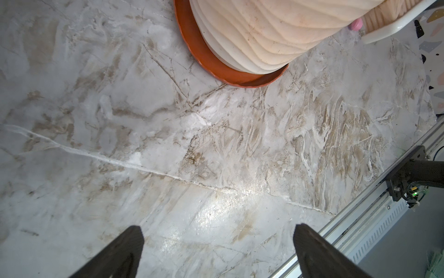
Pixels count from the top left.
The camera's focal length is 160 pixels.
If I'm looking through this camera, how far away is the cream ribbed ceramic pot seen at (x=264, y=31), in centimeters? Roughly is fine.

Depth: 16 cm.

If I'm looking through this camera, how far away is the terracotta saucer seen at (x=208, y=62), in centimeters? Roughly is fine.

Depth: 24 cm.

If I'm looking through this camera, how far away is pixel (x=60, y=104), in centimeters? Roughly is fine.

Depth: 19 cm.

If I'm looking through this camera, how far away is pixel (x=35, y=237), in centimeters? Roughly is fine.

Depth: 18 cm.

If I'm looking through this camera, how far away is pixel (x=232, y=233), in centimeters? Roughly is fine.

Depth: 26 cm.

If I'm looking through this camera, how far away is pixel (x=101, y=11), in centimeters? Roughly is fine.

Depth: 21 cm.

